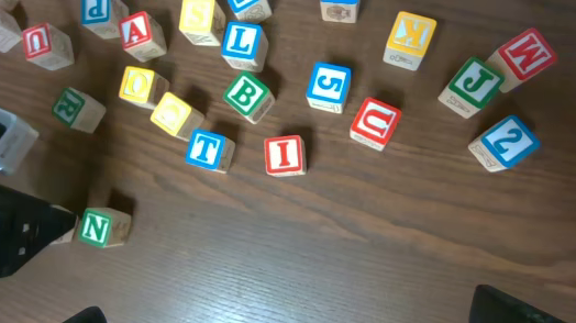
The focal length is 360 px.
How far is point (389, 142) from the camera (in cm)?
30.3
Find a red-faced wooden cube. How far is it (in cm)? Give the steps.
Location: (46, 42)
Edge pixels: (44, 23), (51, 70)
Size in pixels = √((51 - 44)² + (70 - 23)²) = 48 px
Real size ≈ 4.4 cm
Depth = focal length · real size / size in pixels = 360 · 4.4 / 48 = 33.0 cm
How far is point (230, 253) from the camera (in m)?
0.327
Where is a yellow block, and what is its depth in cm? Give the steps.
Location: (413, 28)
Edge pixels: (393, 27), (430, 39)
Size in pixels = √((430 - 393)² + (39 - 27)²) = 39 px
Real size ≈ 2.9 cm
Depth = focal length · real size / size in pixels = 360 · 2.9 / 39 = 26.8 cm
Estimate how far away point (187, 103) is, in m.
0.313
